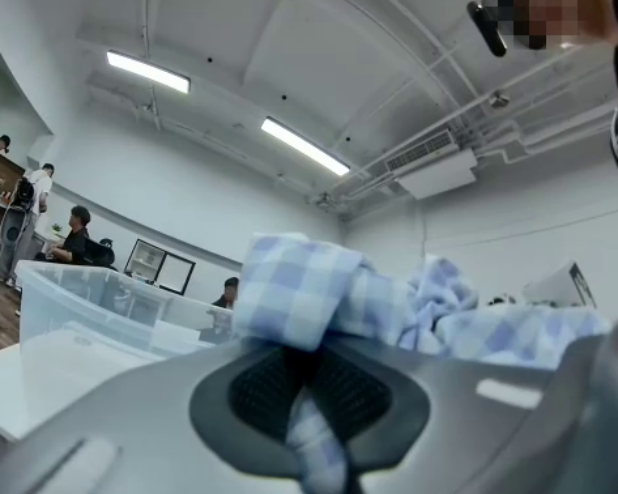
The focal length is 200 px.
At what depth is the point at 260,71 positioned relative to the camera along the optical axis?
1746 millimetres

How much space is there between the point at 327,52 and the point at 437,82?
3.778 ft

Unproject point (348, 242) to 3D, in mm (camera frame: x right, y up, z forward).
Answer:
(785, 87, 3910)

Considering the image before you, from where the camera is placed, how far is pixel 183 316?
1.909ft

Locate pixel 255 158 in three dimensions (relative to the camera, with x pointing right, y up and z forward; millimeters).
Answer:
(-841, 1392, 2850)

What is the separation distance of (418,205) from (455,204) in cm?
55.8

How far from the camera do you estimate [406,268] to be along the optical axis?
262.1 cm

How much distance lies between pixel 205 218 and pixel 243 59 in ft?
7.448

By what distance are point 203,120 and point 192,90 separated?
20.80 inches

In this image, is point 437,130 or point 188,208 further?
point 188,208

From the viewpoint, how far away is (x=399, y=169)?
2189mm

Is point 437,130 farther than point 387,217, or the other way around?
point 387,217

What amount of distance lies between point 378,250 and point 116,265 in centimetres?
403.7

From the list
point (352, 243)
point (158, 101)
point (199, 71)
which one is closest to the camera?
point (199, 71)

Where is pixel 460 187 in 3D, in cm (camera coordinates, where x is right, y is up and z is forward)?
(207.0, 76.7, 225.2)

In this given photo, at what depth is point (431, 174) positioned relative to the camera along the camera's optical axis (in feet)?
6.725

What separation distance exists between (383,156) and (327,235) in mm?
2043

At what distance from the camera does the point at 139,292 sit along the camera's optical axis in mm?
522

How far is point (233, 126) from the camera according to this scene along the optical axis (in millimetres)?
2559

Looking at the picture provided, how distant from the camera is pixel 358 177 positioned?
10.259 feet

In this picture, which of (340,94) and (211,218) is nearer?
(340,94)

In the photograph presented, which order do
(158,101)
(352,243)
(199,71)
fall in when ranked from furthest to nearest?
(352,243)
(158,101)
(199,71)

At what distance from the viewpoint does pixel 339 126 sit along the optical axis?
2.366 metres
